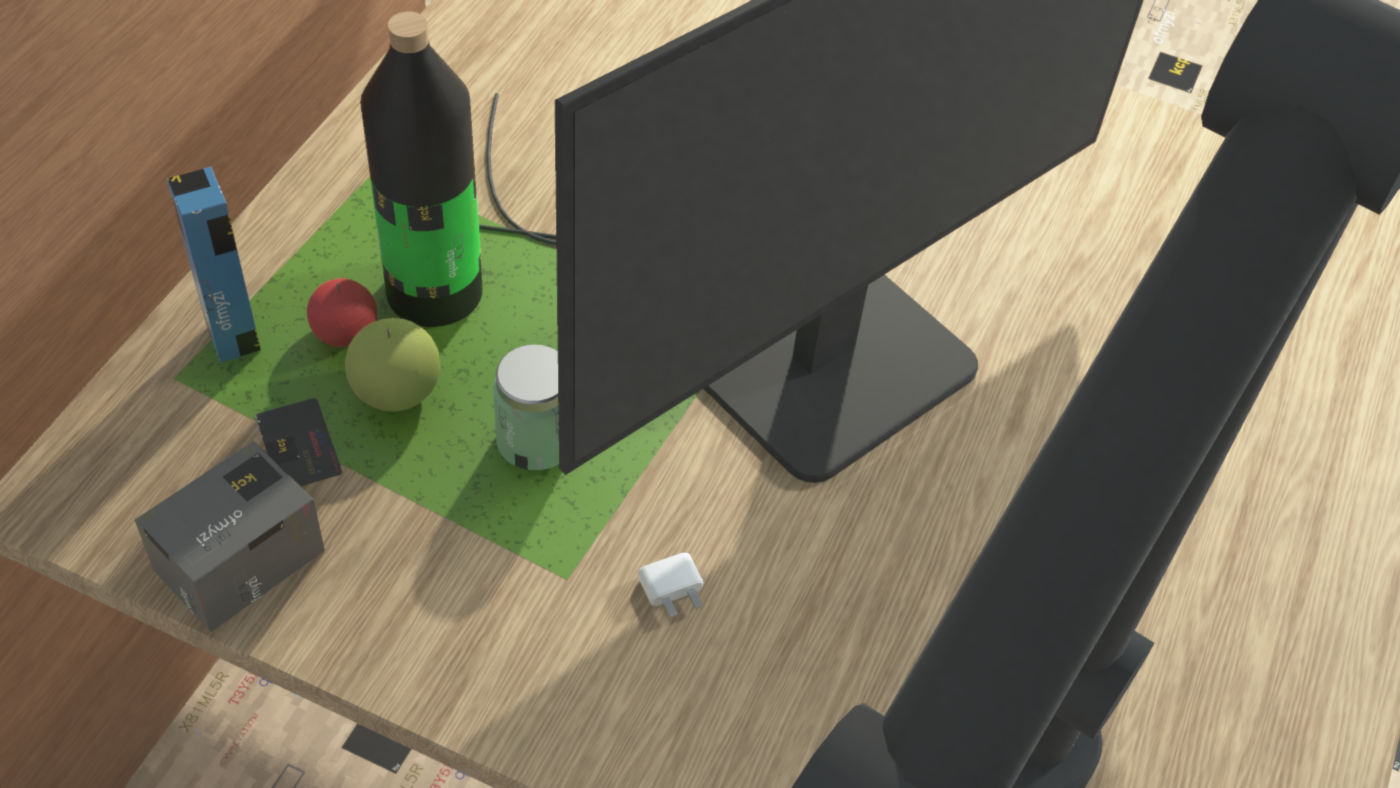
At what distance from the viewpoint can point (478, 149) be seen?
5.411 ft

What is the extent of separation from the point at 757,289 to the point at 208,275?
0.46 m

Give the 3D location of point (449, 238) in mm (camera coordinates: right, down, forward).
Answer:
(-214, -133, 1425)

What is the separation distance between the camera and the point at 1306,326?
1.57 m

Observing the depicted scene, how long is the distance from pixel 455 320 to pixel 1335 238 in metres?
0.90

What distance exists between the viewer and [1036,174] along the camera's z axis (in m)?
1.51

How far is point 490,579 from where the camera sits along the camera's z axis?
1351mm

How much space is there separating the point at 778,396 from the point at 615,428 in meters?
0.23

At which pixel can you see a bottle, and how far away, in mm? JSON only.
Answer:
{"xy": [423, 179], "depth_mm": 1361}

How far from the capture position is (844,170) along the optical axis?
1262 millimetres

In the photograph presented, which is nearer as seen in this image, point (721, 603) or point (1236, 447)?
point (721, 603)

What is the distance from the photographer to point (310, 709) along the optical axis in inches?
89.39

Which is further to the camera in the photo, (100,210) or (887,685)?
(100,210)

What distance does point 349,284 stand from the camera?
1.46 metres

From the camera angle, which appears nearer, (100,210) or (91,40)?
(91,40)

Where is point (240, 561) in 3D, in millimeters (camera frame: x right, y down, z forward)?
(-351, 128, 1276)

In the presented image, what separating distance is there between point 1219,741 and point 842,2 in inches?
25.32

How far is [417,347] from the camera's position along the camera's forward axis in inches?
55.35
